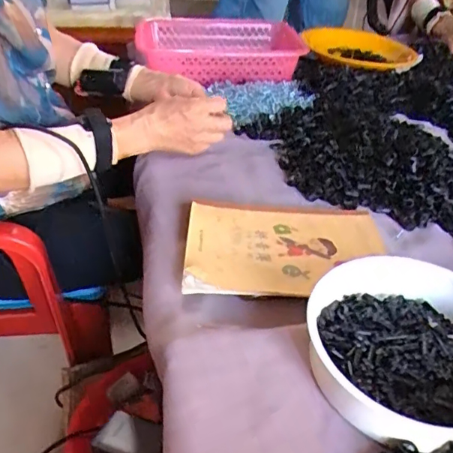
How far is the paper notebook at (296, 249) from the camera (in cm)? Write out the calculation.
Edges: (186, 241), (386, 253)
True size ≈ 21.0 cm
Size in the image = √((386 - 186)² + (253 - 241)²) = 200 px
Focal length ≈ 480 px
Depth = focal length × true size / size in the image = 480 × 21.0 / 200 = 50.4 cm
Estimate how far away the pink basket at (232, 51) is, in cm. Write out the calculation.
Edges: (135, 47), (308, 53)
True size ≈ 31.6 cm
Size in the image = √((308 - 135)² + (53 - 47)²) = 173 px
Depth = focal length × true size / size in the image = 480 × 31.6 / 173 = 87.7 cm
